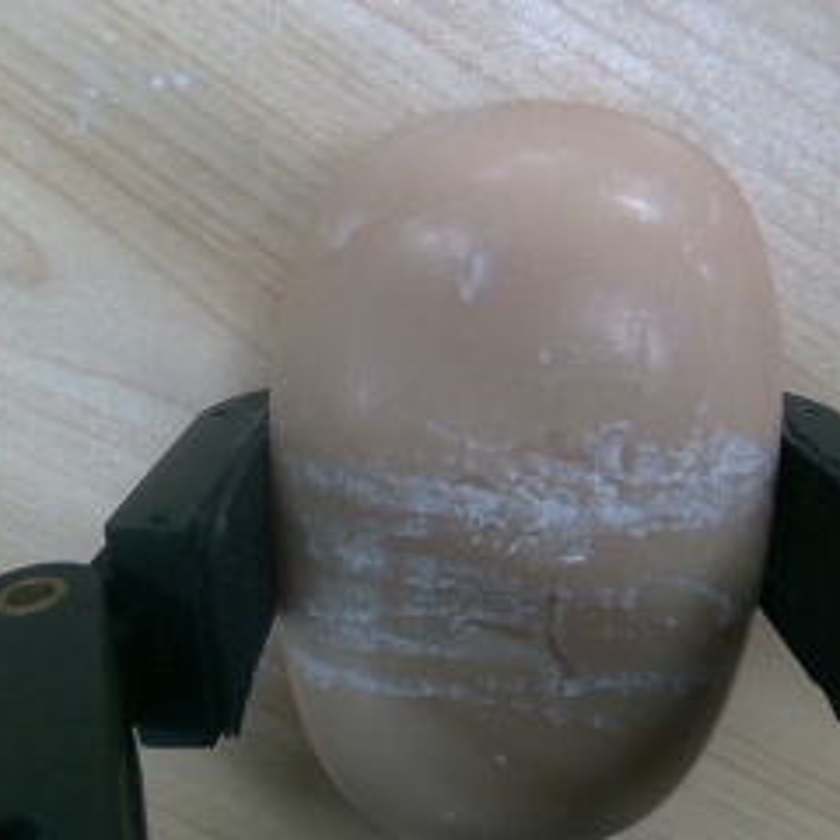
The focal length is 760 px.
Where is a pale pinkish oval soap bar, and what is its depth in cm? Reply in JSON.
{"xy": [526, 379], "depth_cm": 7.1}
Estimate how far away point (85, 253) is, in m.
0.10
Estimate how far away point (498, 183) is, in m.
0.07
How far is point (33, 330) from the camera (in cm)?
9.9
